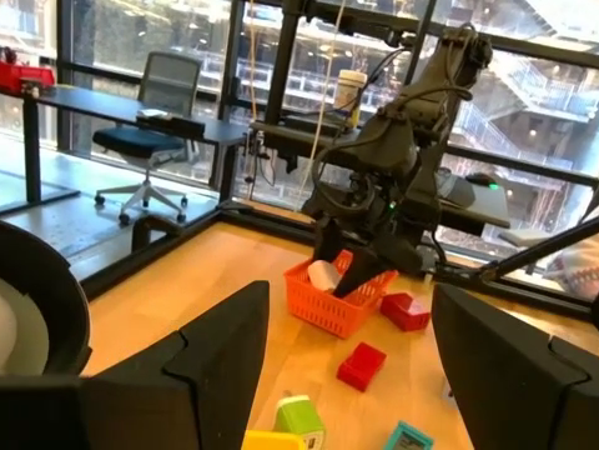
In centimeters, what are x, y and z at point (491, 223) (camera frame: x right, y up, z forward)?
(49.8, 0.5, 103.1)

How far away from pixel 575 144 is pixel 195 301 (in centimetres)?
350.9

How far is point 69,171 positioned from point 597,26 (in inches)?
168.37

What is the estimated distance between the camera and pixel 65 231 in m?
2.576

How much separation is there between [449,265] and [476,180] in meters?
0.747

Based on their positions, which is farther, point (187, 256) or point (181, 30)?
point (181, 30)

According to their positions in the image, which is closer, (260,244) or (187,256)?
(187,256)

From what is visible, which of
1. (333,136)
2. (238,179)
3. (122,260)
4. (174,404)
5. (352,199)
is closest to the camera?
(174,404)

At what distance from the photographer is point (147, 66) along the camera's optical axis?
3.218 m

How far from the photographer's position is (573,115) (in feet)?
9.934

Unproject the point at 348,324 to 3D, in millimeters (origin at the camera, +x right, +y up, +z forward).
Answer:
(60, -120, 487)

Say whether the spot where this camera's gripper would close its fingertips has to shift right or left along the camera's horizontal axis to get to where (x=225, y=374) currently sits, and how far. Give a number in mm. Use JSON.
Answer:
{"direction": "left", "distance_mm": 27}

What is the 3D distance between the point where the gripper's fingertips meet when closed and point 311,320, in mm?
416

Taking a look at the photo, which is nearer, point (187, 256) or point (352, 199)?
point (352, 199)

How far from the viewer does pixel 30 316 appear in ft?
0.828

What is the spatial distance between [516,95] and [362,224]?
3.195 m

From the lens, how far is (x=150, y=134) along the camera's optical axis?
2864 mm

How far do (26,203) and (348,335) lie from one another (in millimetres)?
3050

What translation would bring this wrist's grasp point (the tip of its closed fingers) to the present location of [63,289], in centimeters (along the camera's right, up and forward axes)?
(-15.8, -1.9, 14.1)

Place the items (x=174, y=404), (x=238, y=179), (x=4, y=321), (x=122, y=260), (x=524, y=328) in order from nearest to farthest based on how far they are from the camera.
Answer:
(x=174, y=404) < (x=524, y=328) < (x=4, y=321) < (x=122, y=260) < (x=238, y=179)

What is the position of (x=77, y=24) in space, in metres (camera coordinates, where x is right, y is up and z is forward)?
(-1.858, 1.683, 3.444)

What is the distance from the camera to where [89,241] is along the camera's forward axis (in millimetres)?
2513

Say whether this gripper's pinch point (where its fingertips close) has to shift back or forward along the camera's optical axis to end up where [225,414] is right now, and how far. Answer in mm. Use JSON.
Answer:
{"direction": "back", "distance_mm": 37}

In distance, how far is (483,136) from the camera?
10.528 feet

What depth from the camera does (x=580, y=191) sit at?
10.291ft

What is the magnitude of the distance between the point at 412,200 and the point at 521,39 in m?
3.006

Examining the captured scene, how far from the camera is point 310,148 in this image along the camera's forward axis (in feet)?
3.940
